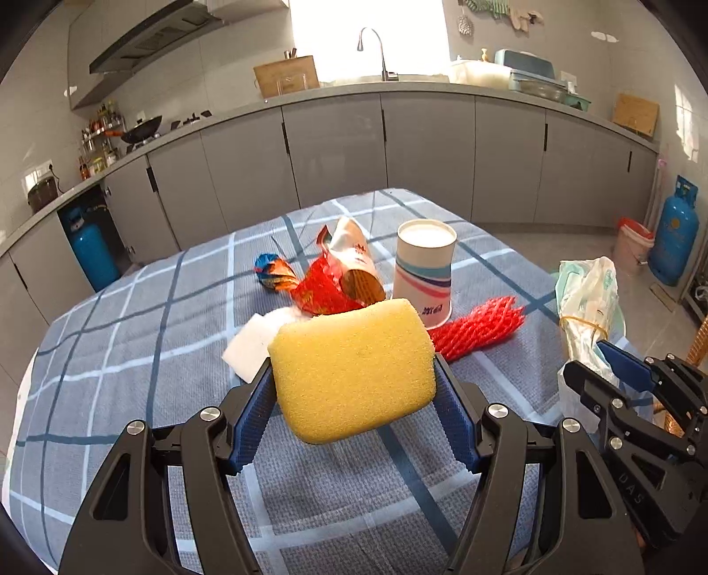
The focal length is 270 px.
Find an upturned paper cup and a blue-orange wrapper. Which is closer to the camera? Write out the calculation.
Upturned paper cup: at (424, 270), depth ≈ 21.9 cm
Blue-orange wrapper: at (275, 272), depth ≈ 29.7 cm
Comparison: 21.9 < 29.7
Answer: upturned paper cup
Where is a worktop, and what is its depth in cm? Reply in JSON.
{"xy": [132, 354], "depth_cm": 25.6}
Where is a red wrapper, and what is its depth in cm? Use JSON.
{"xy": [329, 285], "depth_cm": 23.1}
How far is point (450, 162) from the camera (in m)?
1.095
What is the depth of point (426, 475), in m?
0.146
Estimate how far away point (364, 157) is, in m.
1.105
